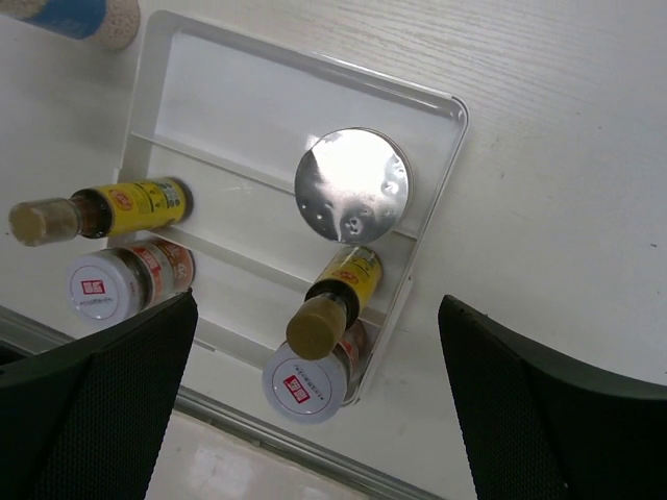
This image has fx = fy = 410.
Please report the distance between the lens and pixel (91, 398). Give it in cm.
8.5

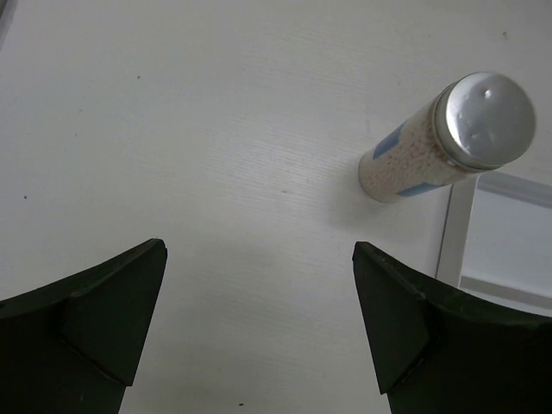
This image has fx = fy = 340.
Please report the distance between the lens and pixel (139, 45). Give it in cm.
33.9

